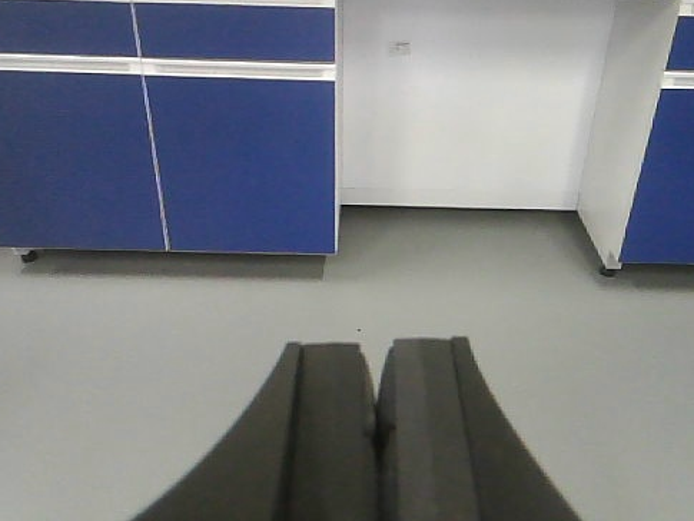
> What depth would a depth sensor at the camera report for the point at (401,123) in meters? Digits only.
1.82
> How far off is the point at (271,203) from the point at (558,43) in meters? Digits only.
0.80
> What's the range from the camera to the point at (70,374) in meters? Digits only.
1.41
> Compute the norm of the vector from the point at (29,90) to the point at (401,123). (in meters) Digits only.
0.87
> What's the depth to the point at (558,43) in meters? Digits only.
1.68
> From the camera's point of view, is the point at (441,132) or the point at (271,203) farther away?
point at (441,132)
